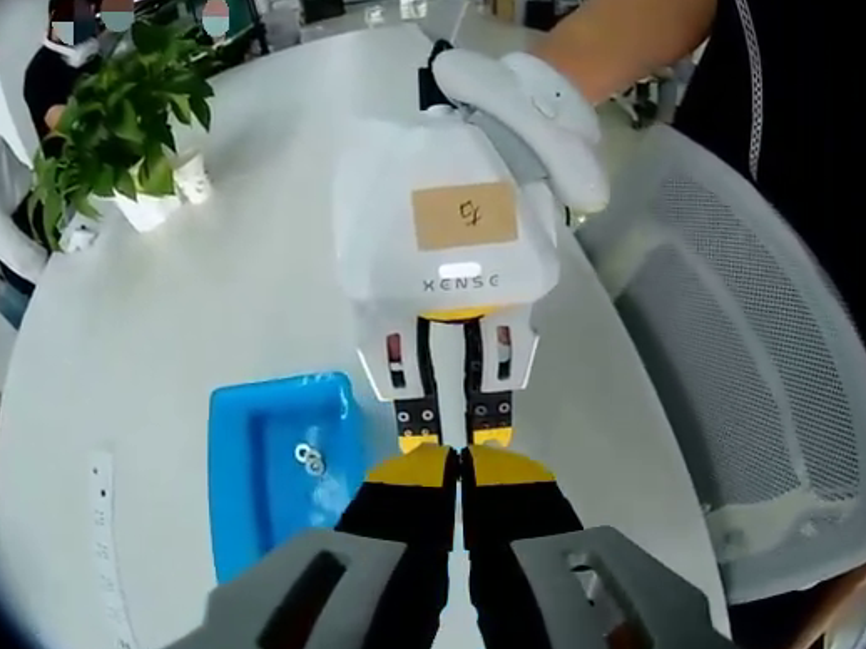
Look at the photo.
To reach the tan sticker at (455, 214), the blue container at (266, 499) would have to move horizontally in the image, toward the right.
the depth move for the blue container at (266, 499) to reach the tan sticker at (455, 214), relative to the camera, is closer
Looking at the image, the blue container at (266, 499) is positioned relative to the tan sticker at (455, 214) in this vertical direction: down.
